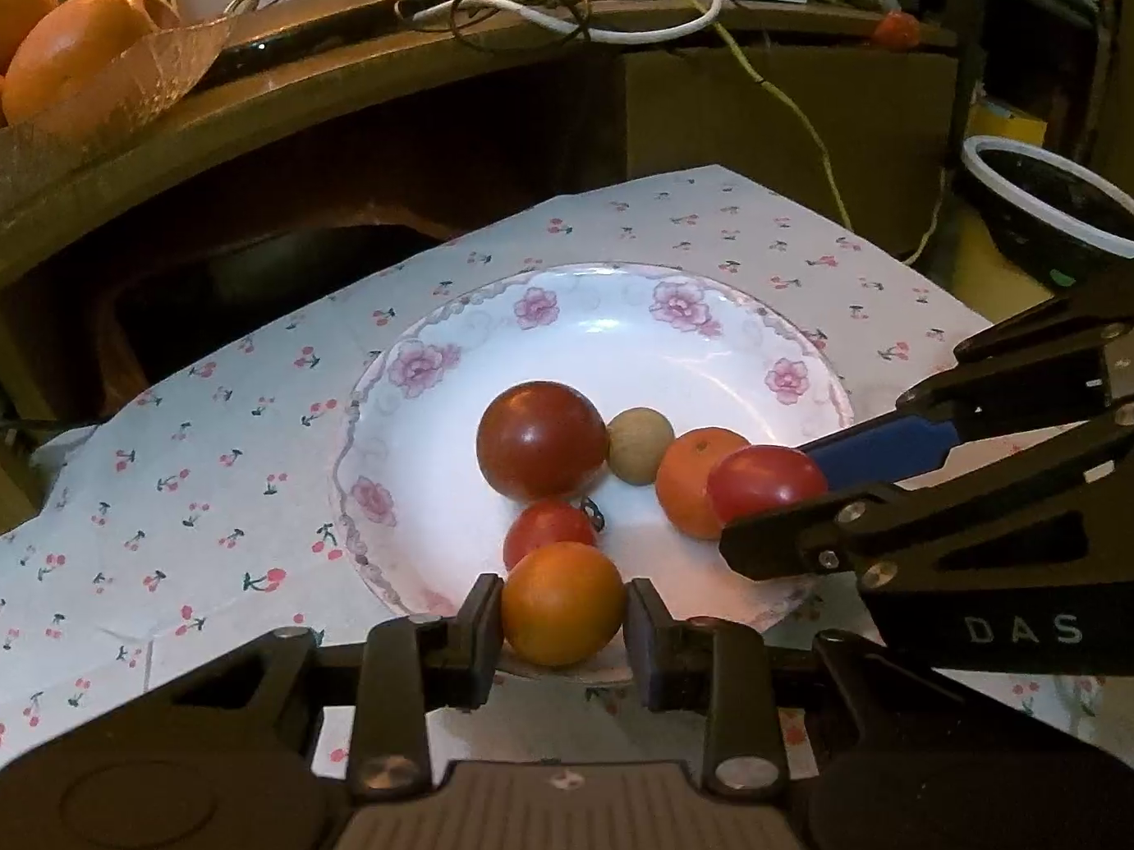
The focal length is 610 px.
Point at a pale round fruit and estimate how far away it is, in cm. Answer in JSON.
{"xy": [640, 444], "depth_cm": 20.4}
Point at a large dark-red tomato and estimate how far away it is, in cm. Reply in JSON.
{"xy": [544, 439], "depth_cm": 18.5}
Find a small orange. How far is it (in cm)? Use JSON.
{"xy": [695, 477], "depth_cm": 18.4}
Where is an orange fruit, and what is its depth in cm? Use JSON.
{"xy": [564, 604], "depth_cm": 14.1}
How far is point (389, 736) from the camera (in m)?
0.067
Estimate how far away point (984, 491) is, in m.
0.086
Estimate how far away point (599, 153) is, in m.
0.394
